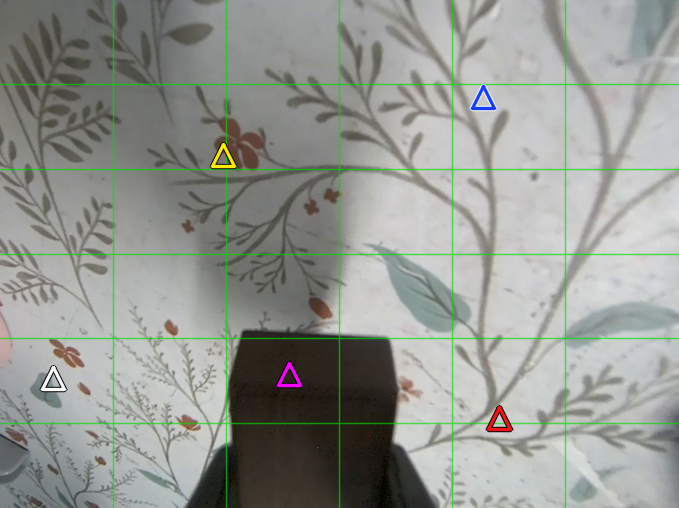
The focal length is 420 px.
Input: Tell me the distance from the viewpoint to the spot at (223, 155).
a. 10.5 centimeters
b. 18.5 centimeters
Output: a. 10.5 centimeters
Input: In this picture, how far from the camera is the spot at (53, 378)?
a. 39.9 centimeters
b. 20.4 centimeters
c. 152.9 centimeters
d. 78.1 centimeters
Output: b. 20.4 centimeters
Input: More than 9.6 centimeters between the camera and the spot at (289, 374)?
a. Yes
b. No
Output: b. No
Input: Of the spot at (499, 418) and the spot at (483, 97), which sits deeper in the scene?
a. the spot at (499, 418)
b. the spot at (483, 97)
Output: a. the spot at (499, 418)
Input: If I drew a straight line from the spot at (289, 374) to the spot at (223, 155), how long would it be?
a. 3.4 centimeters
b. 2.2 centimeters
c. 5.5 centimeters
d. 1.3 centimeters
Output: c. 5.5 centimeters
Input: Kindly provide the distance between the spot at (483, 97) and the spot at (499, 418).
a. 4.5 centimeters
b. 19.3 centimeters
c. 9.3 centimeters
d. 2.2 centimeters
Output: c. 9.3 centimeters
